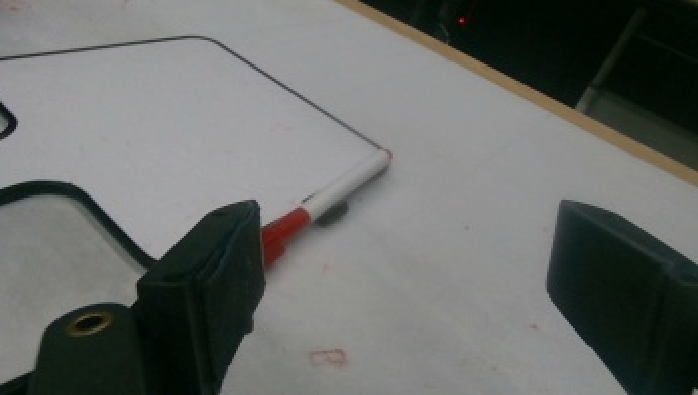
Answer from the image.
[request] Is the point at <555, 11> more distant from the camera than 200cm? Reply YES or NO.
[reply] NO.
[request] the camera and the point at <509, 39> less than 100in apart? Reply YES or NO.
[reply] YES.
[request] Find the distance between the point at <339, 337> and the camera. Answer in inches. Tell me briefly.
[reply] Measured from the camera, the point at <339, 337> is 6.9in away.
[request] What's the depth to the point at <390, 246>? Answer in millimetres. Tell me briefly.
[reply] The depth of the point at <390, 246> is 222mm.
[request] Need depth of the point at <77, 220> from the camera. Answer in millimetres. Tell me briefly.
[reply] The camera sees the point at <77, 220> at a depth of 193mm.
